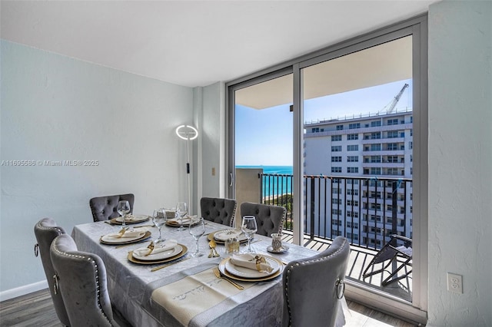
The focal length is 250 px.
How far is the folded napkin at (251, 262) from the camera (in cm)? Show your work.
Edge pixels: (230, 258), (273, 268)
Actual size parallel to the image plane ~ 20.6 cm
Apparent size = sqrt((273 - 230)**2 + (268 - 258)**2) = 44 px
Distance from the camera = focal length * actual size / apparent size = 250 * 20.6 / 44 = 117.0 cm
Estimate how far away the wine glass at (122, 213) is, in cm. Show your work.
Edge pixels: (123, 200), (123, 229)
Actual size parallel to the image plane ~ 23.8 cm
Apparent size = 229 - 200 = 29 px
Distance from the camera = focal length * actual size / apparent size = 250 * 23.8 / 29 = 205.2 cm
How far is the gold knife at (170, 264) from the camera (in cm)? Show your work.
Edge pixels: (150, 270), (190, 256)
Actual size parallel to the image plane ~ 20.8 cm
Apparent size = sqrt((190 - 150)**2 + (270 - 256)**2) = 42 px
Distance from the camera = focal length * actual size / apparent size = 250 * 20.8 / 42 = 123.8 cm
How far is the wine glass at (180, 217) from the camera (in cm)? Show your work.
Edge pixels: (181, 202), (181, 230)
Actual size parallel to the image plane ~ 21.8 cm
Apparent size = 230 - 202 = 28 px
Distance from the camera = focal length * actual size / apparent size = 250 * 21.8 / 28 = 194.6 cm
